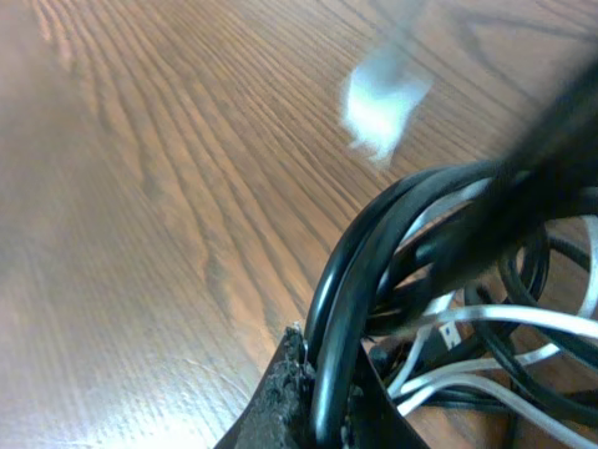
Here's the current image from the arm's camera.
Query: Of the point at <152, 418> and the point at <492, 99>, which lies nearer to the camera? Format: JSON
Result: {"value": "point at <152, 418>"}
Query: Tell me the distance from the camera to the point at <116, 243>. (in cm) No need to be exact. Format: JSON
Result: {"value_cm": 24}
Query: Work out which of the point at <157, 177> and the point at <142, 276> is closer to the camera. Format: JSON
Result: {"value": "point at <142, 276>"}
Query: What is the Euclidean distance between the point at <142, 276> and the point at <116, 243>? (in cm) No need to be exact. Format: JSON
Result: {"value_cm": 3}
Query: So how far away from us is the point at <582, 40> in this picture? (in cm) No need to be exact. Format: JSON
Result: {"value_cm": 25}
